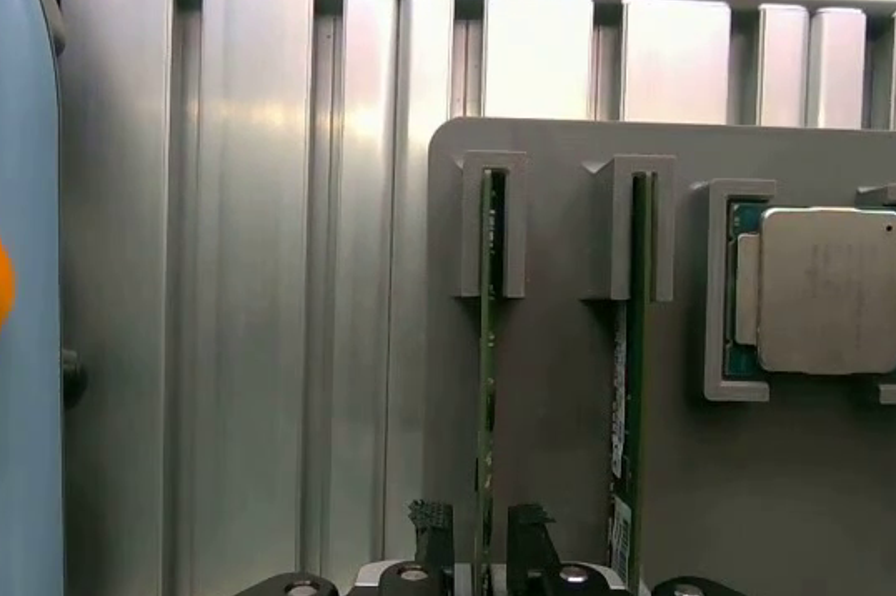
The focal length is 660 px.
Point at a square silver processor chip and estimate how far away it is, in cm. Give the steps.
Location: (830, 292)
Edges: (829, 374), (833, 209)
Apparent span = √((833 − 829)² + (374 − 209)²) = 165 px
Real span ≈ 4.3 cm
Depth = focal length × real span / apparent span = 660 × 4.3 / 165 = 17.2 cm
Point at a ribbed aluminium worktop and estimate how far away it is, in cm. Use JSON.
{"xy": [255, 245], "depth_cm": 18.6}
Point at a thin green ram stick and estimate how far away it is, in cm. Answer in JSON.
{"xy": [487, 393], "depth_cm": 16.4}
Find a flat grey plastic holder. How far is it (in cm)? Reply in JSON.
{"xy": [563, 412], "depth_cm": 18.1}
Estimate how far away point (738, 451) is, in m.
0.183
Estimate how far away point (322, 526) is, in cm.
19.0
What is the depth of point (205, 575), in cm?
18.9
